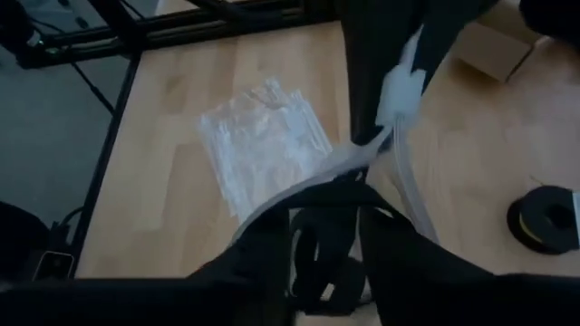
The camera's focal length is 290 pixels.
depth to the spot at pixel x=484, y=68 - 382 mm
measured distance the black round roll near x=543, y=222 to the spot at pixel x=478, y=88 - 206 mm
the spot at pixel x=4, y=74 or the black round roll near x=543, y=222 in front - the black round roll near x=543, y=222
